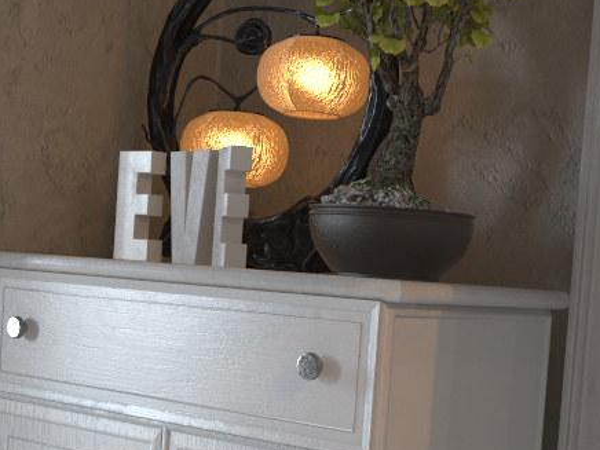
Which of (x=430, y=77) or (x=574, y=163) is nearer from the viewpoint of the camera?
(x=574, y=163)

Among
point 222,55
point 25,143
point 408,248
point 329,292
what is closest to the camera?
point 329,292

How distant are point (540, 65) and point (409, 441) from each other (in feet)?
1.90

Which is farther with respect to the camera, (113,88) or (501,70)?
(113,88)

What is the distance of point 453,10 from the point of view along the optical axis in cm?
149

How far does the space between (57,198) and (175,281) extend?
394mm

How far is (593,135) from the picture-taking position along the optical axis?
4.76ft

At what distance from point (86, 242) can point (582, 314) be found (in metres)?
0.70

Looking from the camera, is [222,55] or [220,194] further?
[222,55]

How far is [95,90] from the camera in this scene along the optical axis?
1.74 metres

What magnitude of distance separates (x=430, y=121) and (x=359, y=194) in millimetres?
350

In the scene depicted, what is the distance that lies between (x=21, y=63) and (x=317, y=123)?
427mm

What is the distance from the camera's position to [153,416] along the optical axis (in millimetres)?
1365

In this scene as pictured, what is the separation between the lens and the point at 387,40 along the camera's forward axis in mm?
1375

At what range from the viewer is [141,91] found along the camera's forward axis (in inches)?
70.9

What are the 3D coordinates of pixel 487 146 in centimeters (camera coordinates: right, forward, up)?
(25, 161, 10)

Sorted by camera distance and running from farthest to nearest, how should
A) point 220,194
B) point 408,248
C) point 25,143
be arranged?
1. point 25,143
2. point 220,194
3. point 408,248

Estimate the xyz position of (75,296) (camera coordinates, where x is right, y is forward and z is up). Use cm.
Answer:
(-27, 147, -9)

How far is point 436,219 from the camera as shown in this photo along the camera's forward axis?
1.33m

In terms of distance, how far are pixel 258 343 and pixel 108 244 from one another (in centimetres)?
54

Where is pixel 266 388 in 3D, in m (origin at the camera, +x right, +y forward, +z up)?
(-0.04, 1.27, -0.17)

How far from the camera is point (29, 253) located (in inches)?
60.1

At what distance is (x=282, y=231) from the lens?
5.08 ft
